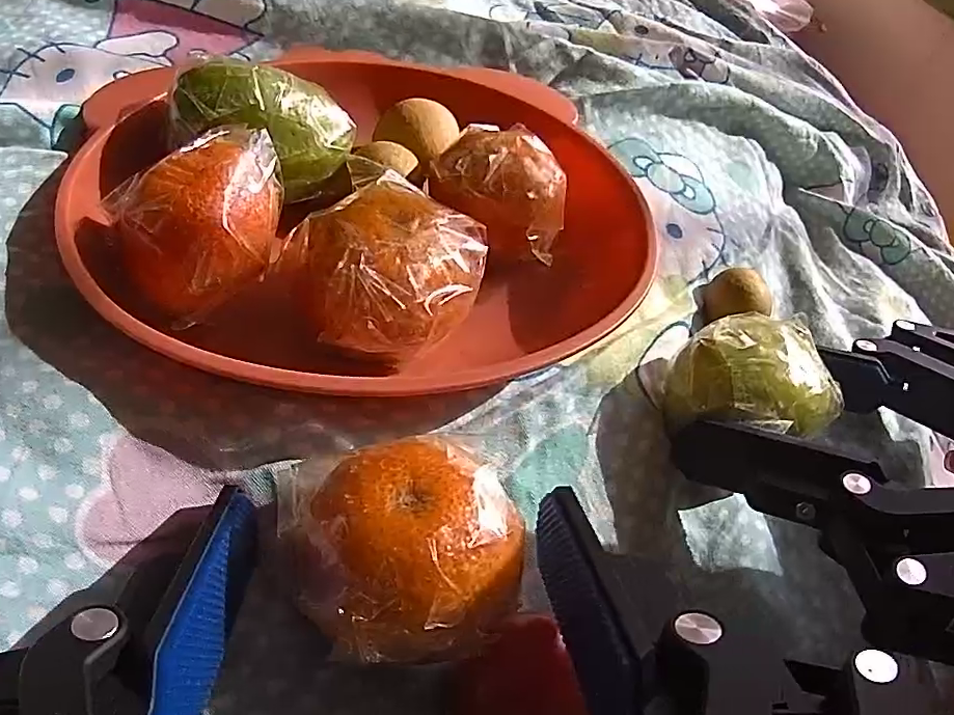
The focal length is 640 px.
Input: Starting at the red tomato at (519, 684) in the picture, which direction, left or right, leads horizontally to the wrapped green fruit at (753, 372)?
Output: right
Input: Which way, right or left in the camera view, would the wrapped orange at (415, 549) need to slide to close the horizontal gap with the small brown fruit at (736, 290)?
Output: right
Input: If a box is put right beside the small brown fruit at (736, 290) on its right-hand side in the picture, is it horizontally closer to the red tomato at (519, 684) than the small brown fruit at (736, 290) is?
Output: no
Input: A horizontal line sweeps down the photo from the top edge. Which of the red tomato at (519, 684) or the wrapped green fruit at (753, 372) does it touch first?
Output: the wrapped green fruit
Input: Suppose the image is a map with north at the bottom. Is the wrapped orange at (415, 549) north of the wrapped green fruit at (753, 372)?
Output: yes
